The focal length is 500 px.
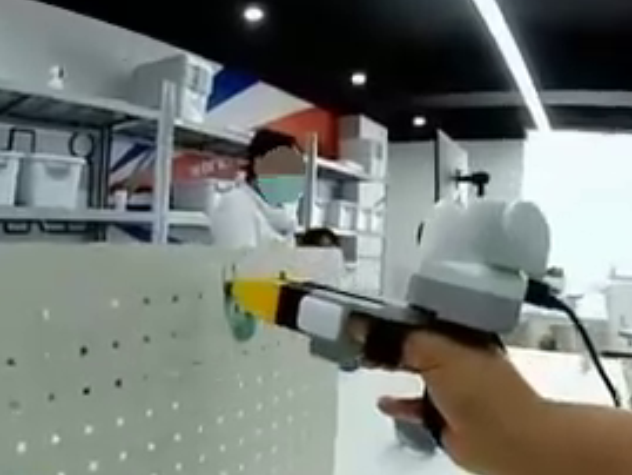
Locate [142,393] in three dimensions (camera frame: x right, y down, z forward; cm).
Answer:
(-12.0, 10.4, 31.3)

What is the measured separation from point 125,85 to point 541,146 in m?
4.76

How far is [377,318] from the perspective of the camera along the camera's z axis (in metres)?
0.27

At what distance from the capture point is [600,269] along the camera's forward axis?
5068 millimetres

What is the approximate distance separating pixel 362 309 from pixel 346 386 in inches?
42.46

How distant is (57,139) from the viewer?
2.62 meters

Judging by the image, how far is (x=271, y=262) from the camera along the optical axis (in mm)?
435

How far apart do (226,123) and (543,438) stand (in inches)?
155.36

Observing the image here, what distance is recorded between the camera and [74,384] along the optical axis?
0.27 meters

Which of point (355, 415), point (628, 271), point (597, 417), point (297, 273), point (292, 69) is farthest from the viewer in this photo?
point (628, 271)

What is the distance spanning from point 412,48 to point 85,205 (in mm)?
3069

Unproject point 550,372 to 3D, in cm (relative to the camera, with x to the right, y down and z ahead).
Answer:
(76.7, 42.4, 144.7)

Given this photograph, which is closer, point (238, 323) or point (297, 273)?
point (238, 323)

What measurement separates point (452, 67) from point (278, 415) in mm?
4756

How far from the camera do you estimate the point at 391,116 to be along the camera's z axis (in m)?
5.82

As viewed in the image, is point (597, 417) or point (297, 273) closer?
point (597, 417)

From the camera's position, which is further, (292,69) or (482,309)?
(292,69)

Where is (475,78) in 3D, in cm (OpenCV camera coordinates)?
(164.8, -169.7, 485.2)

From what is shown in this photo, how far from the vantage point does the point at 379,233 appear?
507.7 cm

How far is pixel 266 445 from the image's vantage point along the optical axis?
0.43 m

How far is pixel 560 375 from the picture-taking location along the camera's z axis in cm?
140.2

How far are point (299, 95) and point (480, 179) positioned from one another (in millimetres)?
3036

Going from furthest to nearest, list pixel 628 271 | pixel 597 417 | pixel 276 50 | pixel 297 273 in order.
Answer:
pixel 628 271 > pixel 276 50 > pixel 297 273 > pixel 597 417
